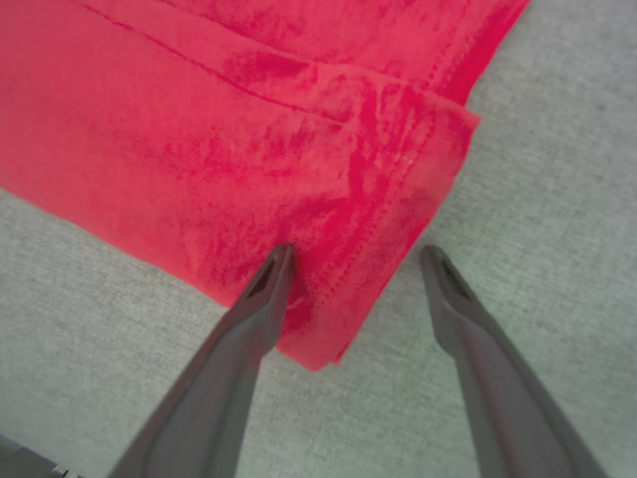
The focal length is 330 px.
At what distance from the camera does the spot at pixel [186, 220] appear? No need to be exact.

~11cm.

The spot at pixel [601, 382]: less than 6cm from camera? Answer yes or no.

No.

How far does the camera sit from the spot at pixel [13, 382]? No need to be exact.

~14cm.

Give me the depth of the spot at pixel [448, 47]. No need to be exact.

~9cm.

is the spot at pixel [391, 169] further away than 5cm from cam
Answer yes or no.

Yes.

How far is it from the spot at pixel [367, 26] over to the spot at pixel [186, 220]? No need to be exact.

~8cm.

